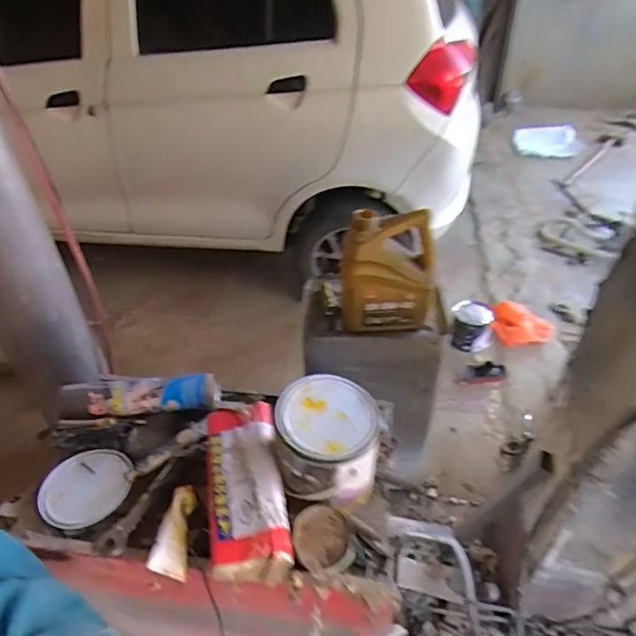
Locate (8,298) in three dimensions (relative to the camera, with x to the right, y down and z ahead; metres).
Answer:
(-0.787, -0.051, 1.290)

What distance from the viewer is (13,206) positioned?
1092mm

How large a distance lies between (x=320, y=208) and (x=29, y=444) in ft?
4.53

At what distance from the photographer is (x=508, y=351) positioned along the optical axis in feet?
6.50

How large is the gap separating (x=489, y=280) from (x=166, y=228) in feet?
4.87

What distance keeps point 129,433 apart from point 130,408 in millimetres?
54

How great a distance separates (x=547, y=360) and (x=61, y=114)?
2096 millimetres

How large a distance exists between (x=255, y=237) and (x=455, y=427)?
1.11m

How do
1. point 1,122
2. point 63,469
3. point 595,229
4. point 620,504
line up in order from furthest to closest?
point 595,229 → point 1,122 → point 620,504 → point 63,469

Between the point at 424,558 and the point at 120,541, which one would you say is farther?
the point at 424,558

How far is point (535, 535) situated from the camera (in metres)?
1.09

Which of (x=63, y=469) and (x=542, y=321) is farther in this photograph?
(x=542, y=321)

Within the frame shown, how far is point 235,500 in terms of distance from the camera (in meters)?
0.71

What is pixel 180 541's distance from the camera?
725mm

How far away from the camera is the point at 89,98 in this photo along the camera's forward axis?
2.13 metres

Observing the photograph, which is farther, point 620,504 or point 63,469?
point 620,504

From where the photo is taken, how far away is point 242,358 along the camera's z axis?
81.78 inches

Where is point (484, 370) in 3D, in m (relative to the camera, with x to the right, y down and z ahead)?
(0.629, 0.200, 1.921)

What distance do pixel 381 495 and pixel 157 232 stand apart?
169.7 cm

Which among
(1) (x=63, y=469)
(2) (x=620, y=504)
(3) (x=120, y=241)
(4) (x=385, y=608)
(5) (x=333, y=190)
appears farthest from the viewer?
(3) (x=120, y=241)

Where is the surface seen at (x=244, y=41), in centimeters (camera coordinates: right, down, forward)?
(-25.8, -96.7, 177.3)

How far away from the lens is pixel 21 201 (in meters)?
1.08

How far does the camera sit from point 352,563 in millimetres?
731
